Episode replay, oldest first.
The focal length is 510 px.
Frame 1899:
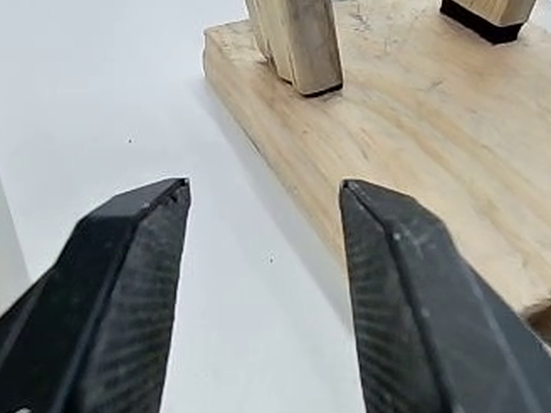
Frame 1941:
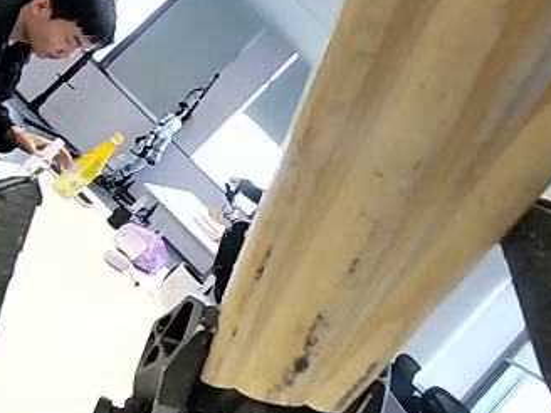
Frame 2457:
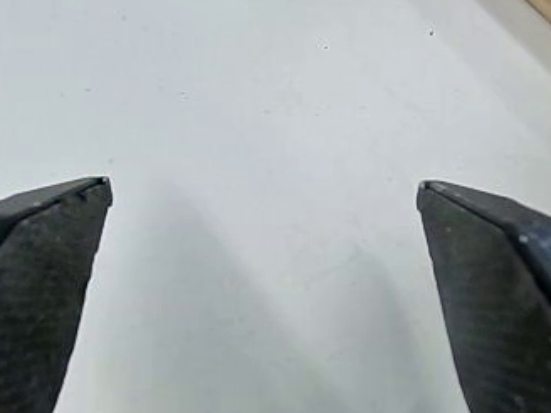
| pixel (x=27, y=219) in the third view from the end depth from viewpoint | 179 millimetres |
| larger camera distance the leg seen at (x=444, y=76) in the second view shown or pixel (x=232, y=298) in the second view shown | Pixel (x=232, y=298) in the second view shown |
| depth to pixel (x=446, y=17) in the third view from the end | 227 millimetres |
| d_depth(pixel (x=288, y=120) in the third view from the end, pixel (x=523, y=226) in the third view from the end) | 31 millimetres |
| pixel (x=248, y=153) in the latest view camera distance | 124 millimetres |
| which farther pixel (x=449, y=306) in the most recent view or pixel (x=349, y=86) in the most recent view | Pixel (x=349, y=86) in the most recent view |
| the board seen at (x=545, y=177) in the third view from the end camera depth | 158 millimetres |
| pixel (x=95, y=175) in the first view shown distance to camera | 194 millimetres |
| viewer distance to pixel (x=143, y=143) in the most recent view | 124 millimetres |
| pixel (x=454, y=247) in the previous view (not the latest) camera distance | 88 millimetres |
